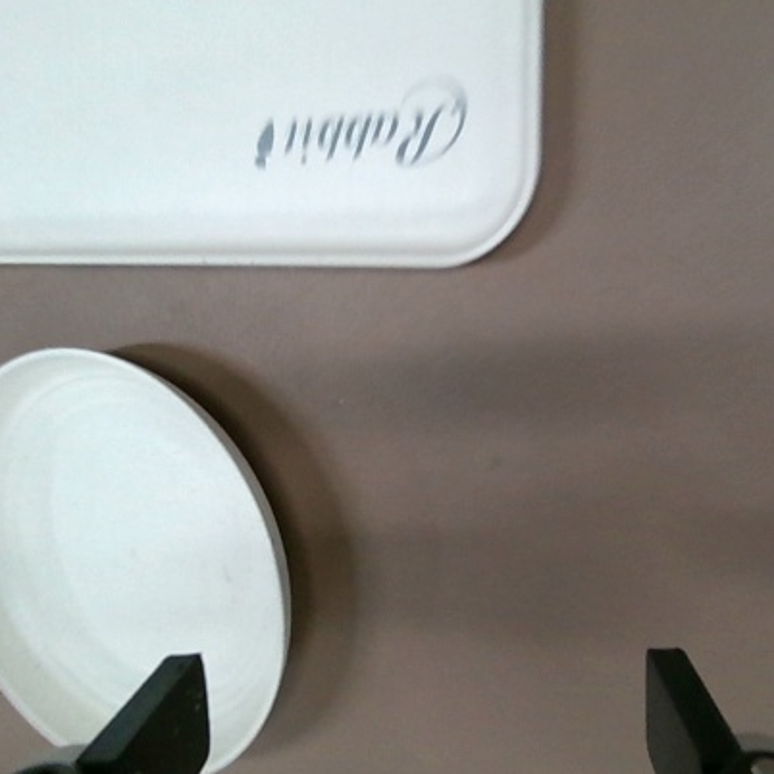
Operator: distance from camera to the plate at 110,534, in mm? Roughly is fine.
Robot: 340 mm
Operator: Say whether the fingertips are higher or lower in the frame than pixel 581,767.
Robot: higher
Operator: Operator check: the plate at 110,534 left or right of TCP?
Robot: left
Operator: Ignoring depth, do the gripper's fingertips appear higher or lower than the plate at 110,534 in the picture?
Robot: lower
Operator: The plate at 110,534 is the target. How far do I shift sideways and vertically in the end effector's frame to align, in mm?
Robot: 156 mm left; 25 mm down
